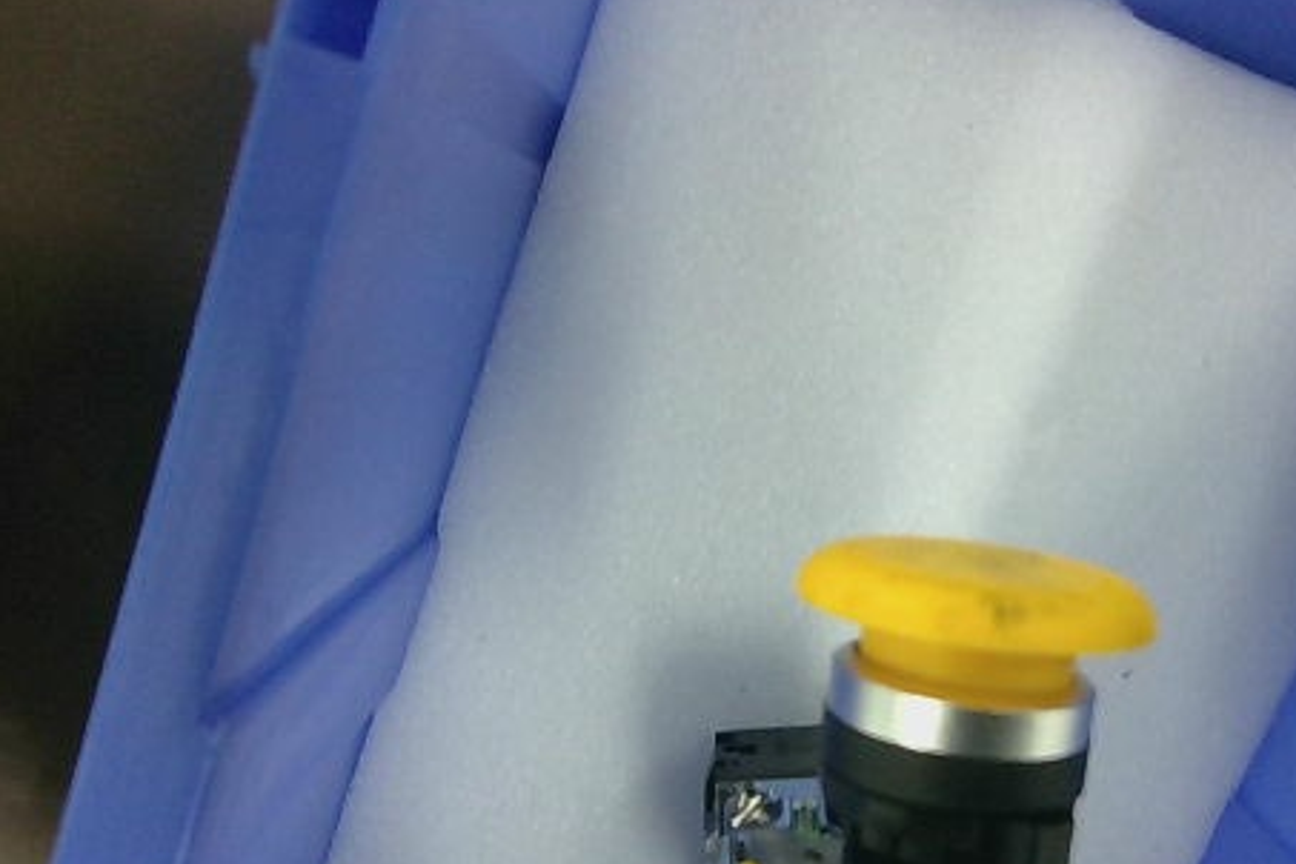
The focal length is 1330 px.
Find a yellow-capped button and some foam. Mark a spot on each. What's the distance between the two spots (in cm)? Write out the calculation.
Yellow-capped button: at (979, 625), depth ≈ 14.2 cm
Foam: at (911, 244), depth ≈ 24.5 cm
Offset across the image ≈ 6.3 cm
Depth offset = 24.5 - 14.2 = 10.3 cm
Total distance = sqrt(offset across the image^2 + depth offset^2) = sqrt(6.3^2 + 10.3^2) = 12.1 cm
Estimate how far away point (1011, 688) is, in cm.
14.6
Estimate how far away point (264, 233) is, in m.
0.131
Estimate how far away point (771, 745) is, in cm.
25.0
